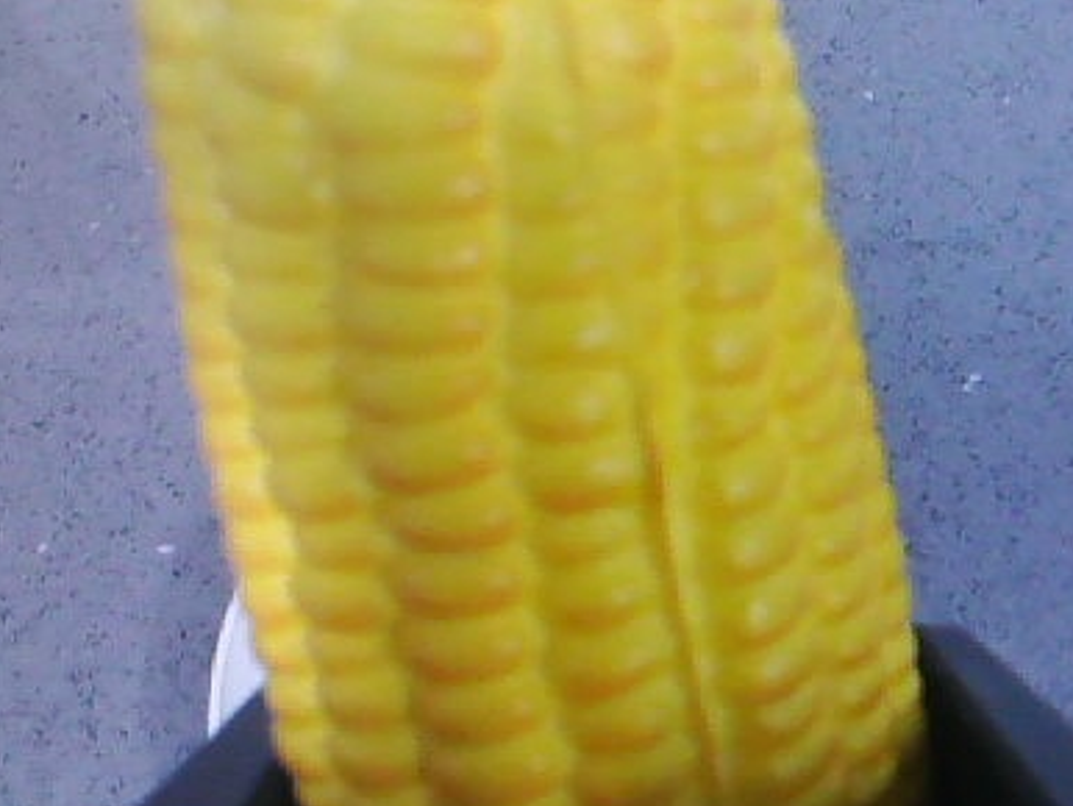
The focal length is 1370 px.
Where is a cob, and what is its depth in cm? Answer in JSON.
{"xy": [518, 309], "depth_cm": 7.9}
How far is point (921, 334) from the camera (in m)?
0.436
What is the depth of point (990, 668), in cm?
10.2
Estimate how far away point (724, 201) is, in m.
0.083
